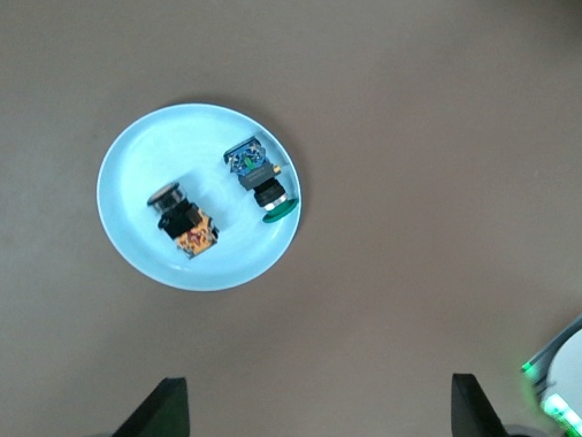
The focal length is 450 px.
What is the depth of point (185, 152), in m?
0.421
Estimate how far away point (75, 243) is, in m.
0.431
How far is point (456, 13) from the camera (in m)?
0.430
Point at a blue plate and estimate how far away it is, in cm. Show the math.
Position in the image: (177, 143)
Edge pixels: (97, 197), (299, 197)
Apparent size = 299 − 97 = 202 px
Actual size ≈ 18.5 cm
Distance from the camera = focal length × actual size ÷ apparent size = 450 × 18.5 ÷ 202 = 41.2 cm
